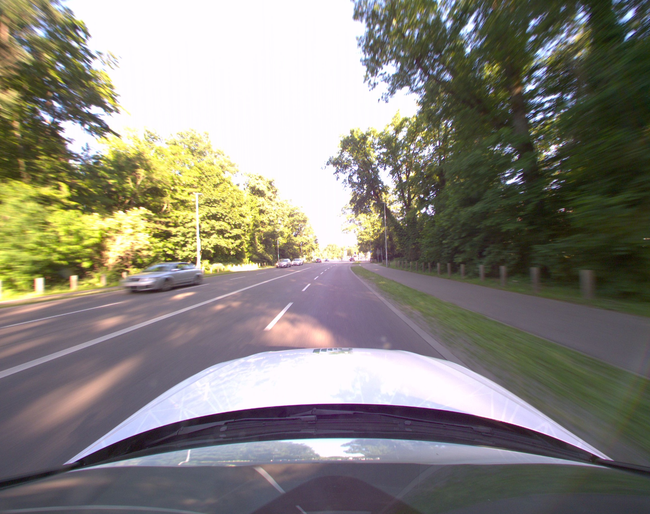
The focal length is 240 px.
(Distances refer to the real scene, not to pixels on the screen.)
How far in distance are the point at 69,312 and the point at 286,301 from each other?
20.4 ft

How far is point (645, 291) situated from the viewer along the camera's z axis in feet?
19.5

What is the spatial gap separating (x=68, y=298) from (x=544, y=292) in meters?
18.0

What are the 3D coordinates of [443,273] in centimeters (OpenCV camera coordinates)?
(797, 121, 1697)

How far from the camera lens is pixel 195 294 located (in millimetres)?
10190

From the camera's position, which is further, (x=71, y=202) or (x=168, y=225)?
(x=168, y=225)

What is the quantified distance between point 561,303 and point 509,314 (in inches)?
88.7

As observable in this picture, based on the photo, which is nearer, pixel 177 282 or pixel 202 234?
pixel 177 282

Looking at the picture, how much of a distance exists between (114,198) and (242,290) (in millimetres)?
22026

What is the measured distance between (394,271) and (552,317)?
17.2 metres

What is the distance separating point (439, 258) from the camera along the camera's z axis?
683 inches

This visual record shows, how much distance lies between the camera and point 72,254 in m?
16.1

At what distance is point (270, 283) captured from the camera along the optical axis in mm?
14722

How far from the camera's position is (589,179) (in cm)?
811

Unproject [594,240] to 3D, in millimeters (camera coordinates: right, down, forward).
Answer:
(7071, -404, 6502)

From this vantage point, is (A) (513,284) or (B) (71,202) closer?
(A) (513,284)

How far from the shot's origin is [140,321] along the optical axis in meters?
5.92

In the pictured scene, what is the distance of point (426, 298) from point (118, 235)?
23712 mm

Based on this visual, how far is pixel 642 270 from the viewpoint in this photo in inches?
252

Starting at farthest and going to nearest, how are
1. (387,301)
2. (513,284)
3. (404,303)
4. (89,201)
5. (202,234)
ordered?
(202,234)
(89,201)
(513,284)
(387,301)
(404,303)

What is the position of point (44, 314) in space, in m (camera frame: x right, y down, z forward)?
(-8.03, 1.64, 6.86)

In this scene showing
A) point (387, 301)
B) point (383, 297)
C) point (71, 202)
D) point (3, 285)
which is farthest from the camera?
point (71, 202)

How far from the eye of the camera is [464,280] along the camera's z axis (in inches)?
509
